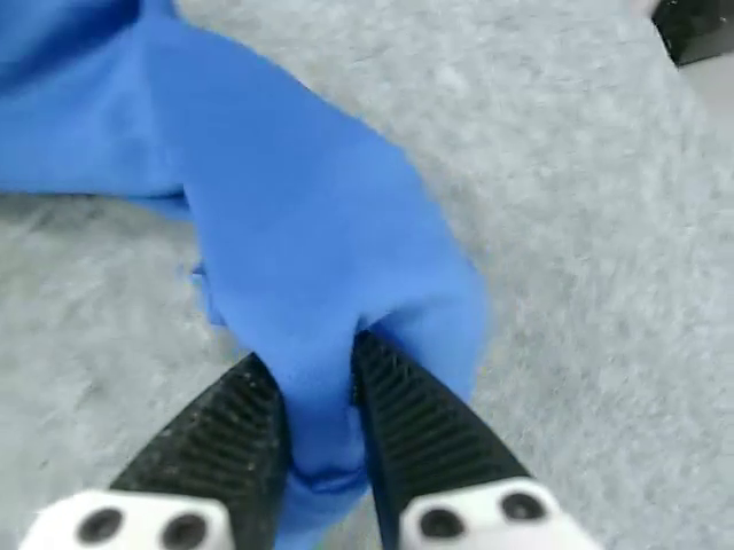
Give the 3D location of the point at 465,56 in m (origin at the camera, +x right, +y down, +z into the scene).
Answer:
(0.053, -0.107, 0.263)

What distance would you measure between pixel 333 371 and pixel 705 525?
0.347 meters

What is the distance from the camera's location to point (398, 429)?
0.099 metres

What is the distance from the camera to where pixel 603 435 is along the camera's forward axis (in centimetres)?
30.8

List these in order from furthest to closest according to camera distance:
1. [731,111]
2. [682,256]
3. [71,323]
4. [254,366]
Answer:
[731,111] > [682,256] > [71,323] > [254,366]

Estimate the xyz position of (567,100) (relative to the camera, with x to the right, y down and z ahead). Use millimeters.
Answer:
(111, -90, 281)

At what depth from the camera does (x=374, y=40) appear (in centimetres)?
24.9

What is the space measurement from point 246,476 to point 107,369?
162mm

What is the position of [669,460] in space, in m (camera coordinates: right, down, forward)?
(0.192, 0.119, 0.324)

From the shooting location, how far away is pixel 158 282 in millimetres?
227

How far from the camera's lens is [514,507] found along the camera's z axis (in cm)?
7.9

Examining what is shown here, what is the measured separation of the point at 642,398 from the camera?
12.37 inches

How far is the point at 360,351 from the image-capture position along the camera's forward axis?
0.422ft

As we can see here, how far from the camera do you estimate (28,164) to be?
0.181 meters

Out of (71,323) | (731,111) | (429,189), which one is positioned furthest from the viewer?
(731,111)

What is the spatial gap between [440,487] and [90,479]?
197 mm

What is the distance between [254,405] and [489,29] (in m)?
0.236

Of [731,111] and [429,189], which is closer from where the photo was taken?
[429,189]

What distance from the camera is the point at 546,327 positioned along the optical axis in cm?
29.0

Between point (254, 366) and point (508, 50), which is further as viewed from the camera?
point (508, 50)

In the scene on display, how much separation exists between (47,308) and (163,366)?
0.052 meters

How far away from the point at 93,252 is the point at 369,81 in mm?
146

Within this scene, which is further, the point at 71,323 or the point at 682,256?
the point at 682,256
